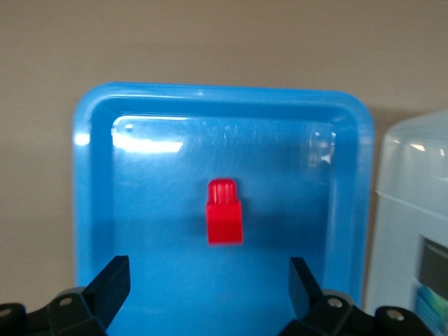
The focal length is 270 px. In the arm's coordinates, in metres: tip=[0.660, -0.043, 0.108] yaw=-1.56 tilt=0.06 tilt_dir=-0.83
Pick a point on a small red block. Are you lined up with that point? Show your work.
Small red block: pixel (222, 208)
Spot straight below the gripper: (210, 239)
Error right in the picture ≈ 0.011 m
Error up in the picture ≈ 0.027 m
Picture right, in the arm's axes = (cos(yaw), sin(yaw)) = (cos(-1.56), sin(-1.56)) = (0.011, -1.000)
Picture up, in the arm's axes = (-sin(yaw), cos(yaw)) = (1.000, 0.011)
Move = error right * picture right + error up * picture up = 0.011 * (0.011, -1.000) + 0.027 * (1.000, 0.011) = (0.027, -0.011) m
New position = tip + move = (0.660, -0.043) + (0.027, -0.011) = (0.687, -0.054) m
Distance to move = sqrt(0.027^2 + (-0.011)^2) = 0.029 m
Lined up (within 0.02 m)? 0.029 >= 0.02, so no
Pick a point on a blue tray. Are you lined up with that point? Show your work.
Blue tray: pixel (151, 143)
Spot straight below the gripper: (210, 239)
Error right in the picture ≈ -0.054 m
Error up in the picture ≈ 0.086 m
Picture right, in the arm's axes = (cos(yaw), sin(yaw)) = (cos(-1.56), sin(-1.56)) = (0.011, -1.000)
Picture up, in the arm's axes = (-sin(yaw), cos(yaw)) = (1.000, 0.011)
Move = error right * picture right + error up * picture up = -0.054 * (0.011, -1.000) + 0.086 * (1.000, 0.011) = (0.085, 0.055) m
New position = tip + move = (0.660, -0.043) + (0.085, 0.055) = (0.745, 0.012) m
Distance to move = sqrt(0.085^2 + 0.055^2) = 0.101 m
Lined up (within 0.02 m)? 0.101 >= 0.02, so no
